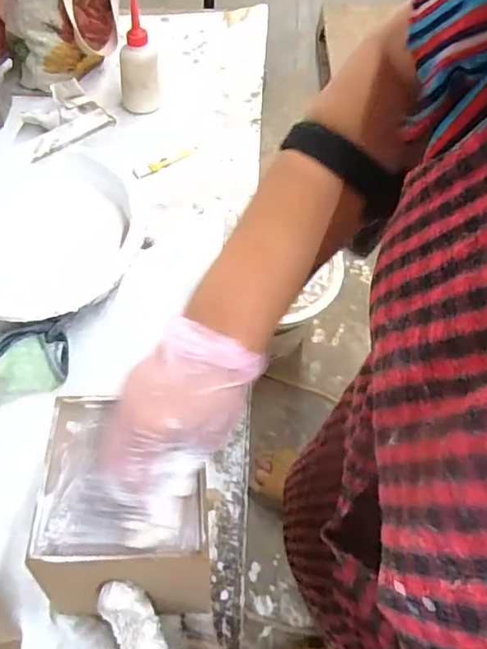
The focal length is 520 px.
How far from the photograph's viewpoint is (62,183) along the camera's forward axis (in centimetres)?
53.3

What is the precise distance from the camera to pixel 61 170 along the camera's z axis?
0.537m

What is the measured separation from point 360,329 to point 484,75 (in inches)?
46.17

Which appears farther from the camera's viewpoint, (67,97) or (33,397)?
(67,97)

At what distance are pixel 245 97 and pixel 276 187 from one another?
485 mm

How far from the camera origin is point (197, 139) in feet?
2.260

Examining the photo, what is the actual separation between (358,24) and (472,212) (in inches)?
70.07

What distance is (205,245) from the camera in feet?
1.951

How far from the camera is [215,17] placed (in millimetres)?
842

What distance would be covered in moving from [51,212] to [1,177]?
73mm

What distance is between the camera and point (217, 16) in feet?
2.760

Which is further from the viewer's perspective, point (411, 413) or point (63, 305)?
point (63, 305)

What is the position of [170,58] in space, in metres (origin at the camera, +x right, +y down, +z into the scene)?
(-0.120, -0.449, 0.797)

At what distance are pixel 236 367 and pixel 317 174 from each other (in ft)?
0.404

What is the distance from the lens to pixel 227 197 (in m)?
0.640

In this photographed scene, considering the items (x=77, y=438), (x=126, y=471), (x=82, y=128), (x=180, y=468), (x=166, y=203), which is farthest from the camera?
(x=166, y=203)

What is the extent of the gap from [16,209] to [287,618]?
911mm

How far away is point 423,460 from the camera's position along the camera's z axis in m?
0.205

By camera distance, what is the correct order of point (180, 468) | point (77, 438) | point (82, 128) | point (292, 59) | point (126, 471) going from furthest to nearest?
1. point (292, 59)
2. point (82, 128)
3. point (77, 438)
4. point (180, 468)
5. point (126, 471)

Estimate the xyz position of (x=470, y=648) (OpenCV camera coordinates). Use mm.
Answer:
(67, 96, 194)

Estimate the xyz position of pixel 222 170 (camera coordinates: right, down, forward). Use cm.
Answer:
(-2.8, -20.6, 66.2)

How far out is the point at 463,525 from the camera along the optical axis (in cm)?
18.9

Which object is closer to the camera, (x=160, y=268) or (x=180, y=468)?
(x=180, y=468)
